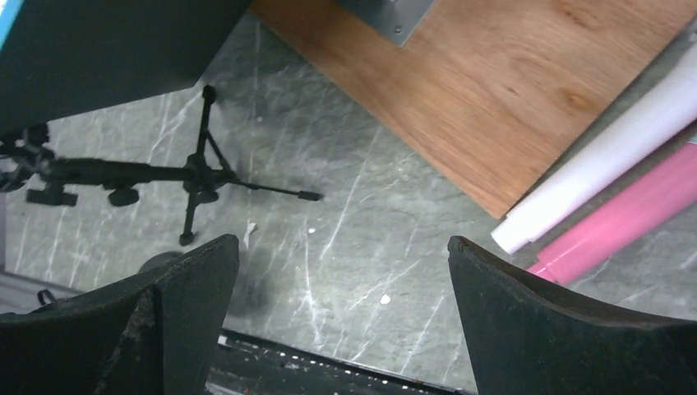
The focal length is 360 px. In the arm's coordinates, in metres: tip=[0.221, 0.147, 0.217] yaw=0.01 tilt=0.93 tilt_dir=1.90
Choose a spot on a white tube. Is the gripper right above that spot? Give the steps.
White tube: at (664, 111)
Going straight down, the gripper lands at: (434, 215)
Error right in the image ≈ 0.167 m
Error up in the image ≈ 0.078 m
Image right, in the arm's axes = (cos(yaw), sin(yaw)) = (cos(0.01), sin(0.01)) = (1.000, 0.010)
Image up, in the arm's axes = (-sin(yaw), cos(yaw)) = (-0.010, 1.000)
Move = error right × image right + error up × image up = 0.167 × (1.000, 0.010) + 0.078 × (-0.010, 1.000) = (0.166, 0.080) m
New position = tip + move = (0.221, 0.147) + (0.166, 0.080) = (0.387, 0.227) m
Distance to move = √(0.166² + 0.080²) = 0.184 m
Lined up (within 0.02 m)? 0.184 ≥ 0.02, so no
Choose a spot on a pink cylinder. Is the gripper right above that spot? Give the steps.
Pink cylinder: at (662, 192)
Going straight down, the gripper lands at: (434, 215)
Error right in the image ≈ 0.166 m
Error up in the image ≈ 0.021 m
Image right, in the arm's axes = (cos(yaw), sin(yaw)) = (cos(0.01), sin(0.01)) = (1.000, 0.010)
Image up, in the arm's axes = (-sin(yaw), cos(yaw)) = (-0.010, 1.000)
Move = error right × image right + error up × image up = 0.166 × (1.000, 0.010) + 0.021 × (-0.010, 1.000) = (0.166, 0.023) m
New position = tip + move = (0.221, 0.147) + (0.166, 0.023) = (0.387, 0.170) m
Distance to move = √(0.166² + 0.023²) = 0.168 m
Lined up (within 0.02 m)? 0.168 ≥ 0.02, so no
